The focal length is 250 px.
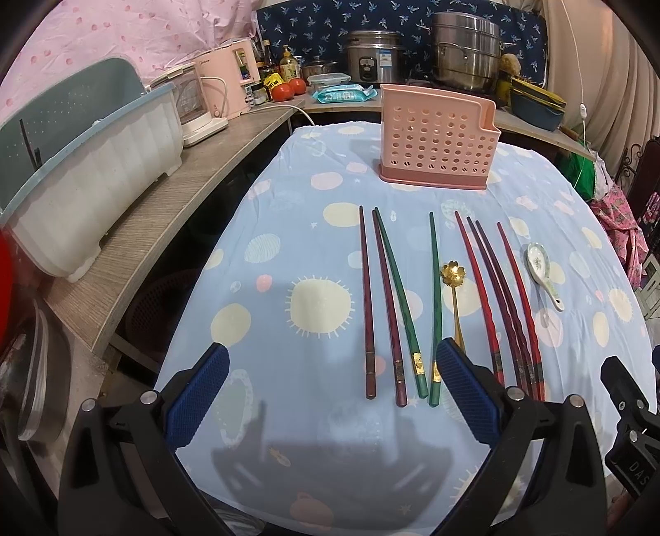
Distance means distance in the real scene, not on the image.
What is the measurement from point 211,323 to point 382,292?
0.179 m

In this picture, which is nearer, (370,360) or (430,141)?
(370,360)

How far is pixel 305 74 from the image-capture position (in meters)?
0.928

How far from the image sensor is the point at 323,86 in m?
0.738

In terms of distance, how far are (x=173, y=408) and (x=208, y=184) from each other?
0.369 meters

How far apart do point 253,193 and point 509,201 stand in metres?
0.421

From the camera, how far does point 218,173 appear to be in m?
0.370

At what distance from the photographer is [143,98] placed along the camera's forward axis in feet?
0.846

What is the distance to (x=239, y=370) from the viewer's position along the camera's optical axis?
0.207 metres

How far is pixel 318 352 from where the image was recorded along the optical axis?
0.215m

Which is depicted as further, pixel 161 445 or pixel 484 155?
pixel 484 155

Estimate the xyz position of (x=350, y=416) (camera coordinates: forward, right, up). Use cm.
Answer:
(17.6, 1.6, -11.8)

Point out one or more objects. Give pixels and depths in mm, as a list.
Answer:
- holder [437,138]: 303 mm

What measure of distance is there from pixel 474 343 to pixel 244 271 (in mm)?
254

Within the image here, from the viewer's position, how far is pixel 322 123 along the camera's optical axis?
0.718m

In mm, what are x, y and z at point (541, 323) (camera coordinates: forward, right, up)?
(199, 228, -61)

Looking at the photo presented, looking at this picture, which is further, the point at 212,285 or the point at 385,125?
the point at 385,125

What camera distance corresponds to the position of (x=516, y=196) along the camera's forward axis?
0.335 m
